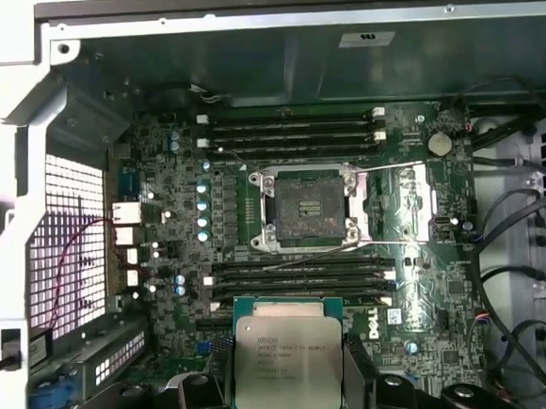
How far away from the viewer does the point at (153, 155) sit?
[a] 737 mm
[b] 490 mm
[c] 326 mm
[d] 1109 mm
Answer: c
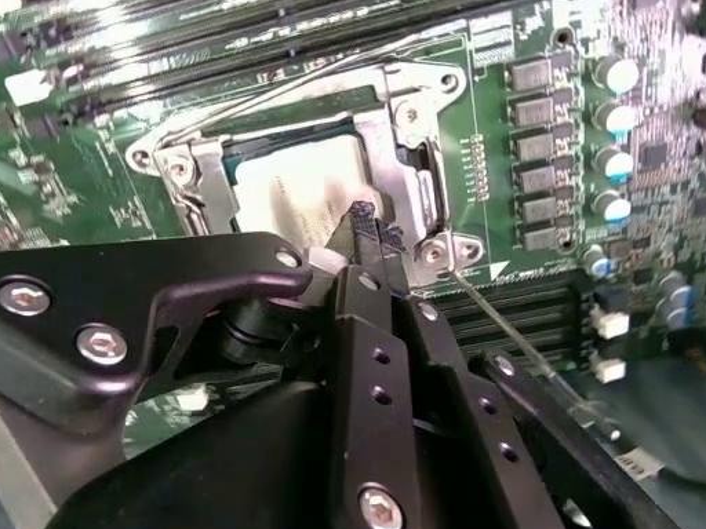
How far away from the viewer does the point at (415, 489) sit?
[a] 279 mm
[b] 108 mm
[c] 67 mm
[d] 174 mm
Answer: c
